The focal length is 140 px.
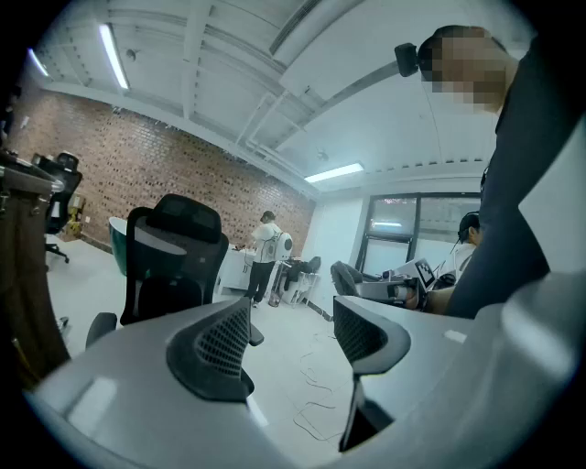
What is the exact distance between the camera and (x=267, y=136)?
2251mm

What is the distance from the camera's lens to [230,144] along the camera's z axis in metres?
2.256

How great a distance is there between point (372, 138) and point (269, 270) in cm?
259.8

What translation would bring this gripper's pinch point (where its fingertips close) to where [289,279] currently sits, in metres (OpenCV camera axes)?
(-0.083, 0.886, 2.510)

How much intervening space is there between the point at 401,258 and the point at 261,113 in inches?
131.36

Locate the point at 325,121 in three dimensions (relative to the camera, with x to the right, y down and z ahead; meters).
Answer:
(0.455, -1.586, 1.631)

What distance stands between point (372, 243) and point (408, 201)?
1.082 meters

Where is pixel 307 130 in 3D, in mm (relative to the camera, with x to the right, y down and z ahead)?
(196, -1471, 1723)

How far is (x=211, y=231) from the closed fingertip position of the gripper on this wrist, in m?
0.668

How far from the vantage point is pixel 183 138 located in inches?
71.21

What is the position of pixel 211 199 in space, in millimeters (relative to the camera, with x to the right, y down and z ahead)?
(-1502, -600, 2254)

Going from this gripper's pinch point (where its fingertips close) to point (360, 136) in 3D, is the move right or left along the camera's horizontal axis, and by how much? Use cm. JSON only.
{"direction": "right", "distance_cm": 98.5}

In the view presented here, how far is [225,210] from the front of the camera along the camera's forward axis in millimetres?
2426

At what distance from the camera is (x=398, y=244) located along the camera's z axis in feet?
7.037

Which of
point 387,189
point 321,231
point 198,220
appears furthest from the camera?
point 321,231

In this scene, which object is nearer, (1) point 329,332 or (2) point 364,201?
(1) point 329,332

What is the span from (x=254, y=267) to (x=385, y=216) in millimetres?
2633

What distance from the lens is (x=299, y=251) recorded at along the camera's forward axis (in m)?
3.516

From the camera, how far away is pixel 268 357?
1.100 metres

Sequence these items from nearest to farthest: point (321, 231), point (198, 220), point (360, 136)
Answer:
point (198, 220), point (360, 136), point (321, 231)

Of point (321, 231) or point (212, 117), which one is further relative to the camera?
point (321, 231)

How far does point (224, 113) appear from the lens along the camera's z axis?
1785 millimetres

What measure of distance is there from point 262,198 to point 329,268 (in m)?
2.043

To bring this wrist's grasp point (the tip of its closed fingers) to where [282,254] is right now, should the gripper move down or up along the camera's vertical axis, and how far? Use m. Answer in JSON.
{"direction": "down", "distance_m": 0.286}

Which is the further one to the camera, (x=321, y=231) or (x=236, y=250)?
(x=321, y=231)

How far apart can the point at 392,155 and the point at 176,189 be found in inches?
144.22

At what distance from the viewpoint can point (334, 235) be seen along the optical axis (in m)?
2.919
